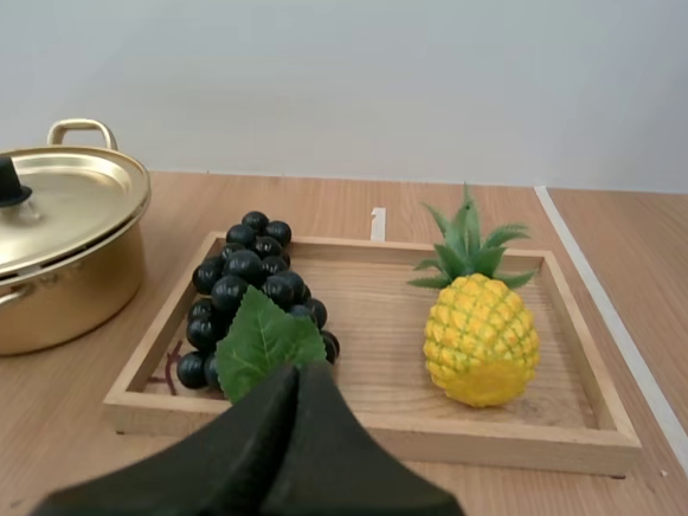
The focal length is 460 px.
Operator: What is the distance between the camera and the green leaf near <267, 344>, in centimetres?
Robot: 22.5 centimetres
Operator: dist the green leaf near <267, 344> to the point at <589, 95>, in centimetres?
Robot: 37.6 centimetres
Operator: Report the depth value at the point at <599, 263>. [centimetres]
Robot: 36.4 centimetres
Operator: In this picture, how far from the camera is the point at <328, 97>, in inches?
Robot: 17.3 inches
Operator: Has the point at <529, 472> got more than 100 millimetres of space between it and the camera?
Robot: Yes
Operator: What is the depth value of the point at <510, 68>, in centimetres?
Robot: 40.6 centimetres
